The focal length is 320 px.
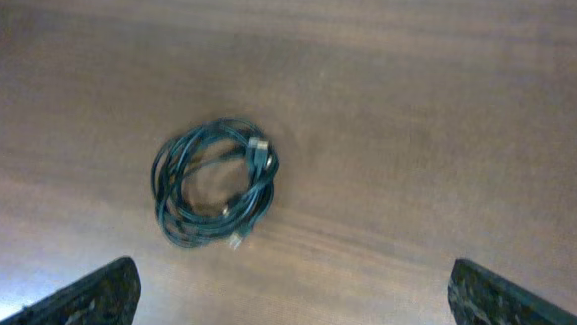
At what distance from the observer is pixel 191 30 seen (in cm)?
48.6

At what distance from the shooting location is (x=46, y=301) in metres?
0.07

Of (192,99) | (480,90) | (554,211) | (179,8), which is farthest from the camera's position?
(179,8)

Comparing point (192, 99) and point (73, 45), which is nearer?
point (192, 99)

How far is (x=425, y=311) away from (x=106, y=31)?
592 millimetres

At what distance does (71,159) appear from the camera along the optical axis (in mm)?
454

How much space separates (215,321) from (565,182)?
0.42 meters

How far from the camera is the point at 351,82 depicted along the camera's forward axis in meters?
0.42

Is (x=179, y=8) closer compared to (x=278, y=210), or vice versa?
(x=278, y=210)

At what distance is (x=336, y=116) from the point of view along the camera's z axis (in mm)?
415

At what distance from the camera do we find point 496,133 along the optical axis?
38.0cm

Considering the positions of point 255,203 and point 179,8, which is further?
point 179,8

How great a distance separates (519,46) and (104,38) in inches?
23.62

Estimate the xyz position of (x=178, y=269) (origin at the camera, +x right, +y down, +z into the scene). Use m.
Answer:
(-0.130, 0.128, 0.390)

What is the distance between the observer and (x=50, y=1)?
546mm

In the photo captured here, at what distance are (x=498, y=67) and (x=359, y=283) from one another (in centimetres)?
32.2

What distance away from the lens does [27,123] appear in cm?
48.2

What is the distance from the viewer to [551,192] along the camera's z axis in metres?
0.35

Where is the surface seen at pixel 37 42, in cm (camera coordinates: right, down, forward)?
(-40.7, -19.5, 52.4)

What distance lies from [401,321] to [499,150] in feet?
0.74

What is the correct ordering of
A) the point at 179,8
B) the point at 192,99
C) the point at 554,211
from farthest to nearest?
the point at 179,8 > the point at 192,99 > the point at 554,211

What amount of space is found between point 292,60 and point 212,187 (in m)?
0.20

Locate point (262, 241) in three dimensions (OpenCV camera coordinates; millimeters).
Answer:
(-30, 93, 385)
